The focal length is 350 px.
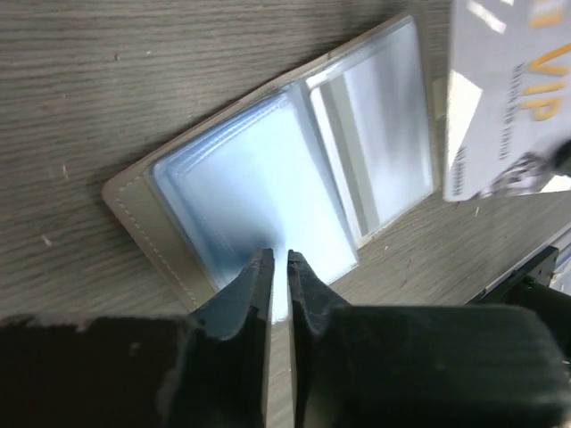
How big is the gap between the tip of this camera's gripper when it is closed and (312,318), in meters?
0.075

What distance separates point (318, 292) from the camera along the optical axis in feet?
0.314

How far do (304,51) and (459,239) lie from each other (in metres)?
0.203

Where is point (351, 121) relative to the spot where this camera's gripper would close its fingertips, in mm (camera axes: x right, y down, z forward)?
(33, -61, 9)

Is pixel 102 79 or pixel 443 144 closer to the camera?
pixel 102 79

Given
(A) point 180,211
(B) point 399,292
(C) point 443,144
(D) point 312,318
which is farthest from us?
(B) point 399,292

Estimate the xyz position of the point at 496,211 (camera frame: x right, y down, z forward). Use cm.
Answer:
(18.1, -0.4, 29.9)

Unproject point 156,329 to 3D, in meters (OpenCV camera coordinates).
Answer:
(-0.012, 0.011, 0.033)

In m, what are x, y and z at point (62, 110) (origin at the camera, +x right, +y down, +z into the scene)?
(-0.065, -0.031, 0.101)

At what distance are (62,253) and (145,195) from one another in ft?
0.104

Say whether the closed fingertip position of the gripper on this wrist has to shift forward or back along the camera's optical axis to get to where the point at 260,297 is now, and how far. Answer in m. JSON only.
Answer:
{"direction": "back", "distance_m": 0.049}

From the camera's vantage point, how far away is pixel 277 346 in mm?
186

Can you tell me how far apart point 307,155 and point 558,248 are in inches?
18.08

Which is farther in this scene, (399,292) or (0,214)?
(399,292)

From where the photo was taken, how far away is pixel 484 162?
0.140m

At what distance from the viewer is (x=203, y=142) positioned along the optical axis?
0.401 feet

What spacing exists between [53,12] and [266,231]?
9.8 centimetres

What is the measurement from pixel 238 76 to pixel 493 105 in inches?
3.65

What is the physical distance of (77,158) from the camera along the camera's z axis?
106mm

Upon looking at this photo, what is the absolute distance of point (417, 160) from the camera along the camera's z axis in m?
0.196

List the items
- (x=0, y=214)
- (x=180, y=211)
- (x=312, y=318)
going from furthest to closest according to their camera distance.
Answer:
(x=180, y=211) > (x=0, y=214) > (x=312, y=318)

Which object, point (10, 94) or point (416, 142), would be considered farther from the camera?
point (416, 142)

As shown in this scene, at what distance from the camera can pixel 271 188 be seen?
0.143m

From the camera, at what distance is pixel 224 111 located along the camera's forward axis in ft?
0.420

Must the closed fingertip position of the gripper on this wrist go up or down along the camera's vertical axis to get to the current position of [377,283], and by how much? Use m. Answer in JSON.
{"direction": "down", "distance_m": 0.025}

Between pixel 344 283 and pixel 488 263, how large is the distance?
0.197 m

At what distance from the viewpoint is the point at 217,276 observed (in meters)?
0.142
